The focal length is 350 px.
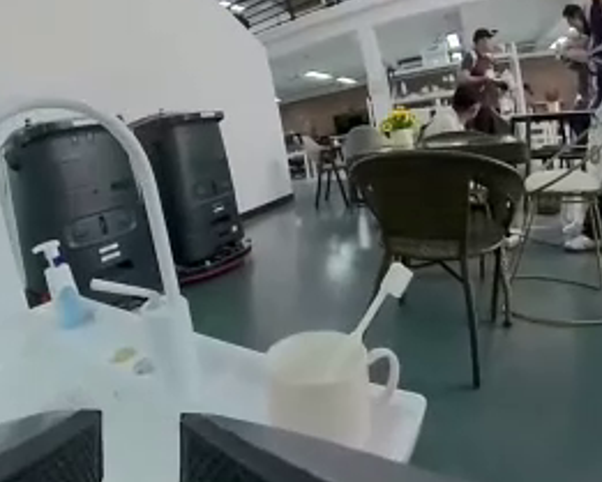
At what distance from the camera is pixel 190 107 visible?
2.693 meters

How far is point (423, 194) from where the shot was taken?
1058 millimetres

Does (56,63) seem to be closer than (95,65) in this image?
Yes

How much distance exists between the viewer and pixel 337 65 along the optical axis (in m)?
6.272

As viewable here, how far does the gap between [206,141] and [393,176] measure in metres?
1.391

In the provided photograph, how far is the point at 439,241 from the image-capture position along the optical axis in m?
1.113

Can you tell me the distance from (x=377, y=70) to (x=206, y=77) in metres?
3.082

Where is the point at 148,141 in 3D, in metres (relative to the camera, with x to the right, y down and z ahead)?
(-0.858, -0.606, 1.891)

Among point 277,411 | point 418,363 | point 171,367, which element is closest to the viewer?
point 277,411

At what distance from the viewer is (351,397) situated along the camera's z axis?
0.282 metres

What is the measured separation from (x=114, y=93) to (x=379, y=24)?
4.375 meters

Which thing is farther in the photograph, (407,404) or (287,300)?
(287,300)

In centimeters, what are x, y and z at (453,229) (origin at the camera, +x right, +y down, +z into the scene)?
(43.8, -3.2, 107.3)

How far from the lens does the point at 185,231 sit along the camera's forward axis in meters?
1.995

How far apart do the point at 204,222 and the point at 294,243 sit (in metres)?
0.844

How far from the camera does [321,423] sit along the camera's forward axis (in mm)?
280

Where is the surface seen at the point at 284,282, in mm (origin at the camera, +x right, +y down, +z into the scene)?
(-84, 230, 2012)

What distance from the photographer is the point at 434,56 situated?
198.84 inches

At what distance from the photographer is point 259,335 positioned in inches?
57.32

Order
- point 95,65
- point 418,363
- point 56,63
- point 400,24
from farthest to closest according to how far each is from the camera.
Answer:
point 400,24, point 95,65, point 56,63, point 418,363

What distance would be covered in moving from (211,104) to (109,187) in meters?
1.850

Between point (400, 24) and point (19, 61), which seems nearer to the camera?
point (19, 61)

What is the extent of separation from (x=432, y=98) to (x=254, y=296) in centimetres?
460.0
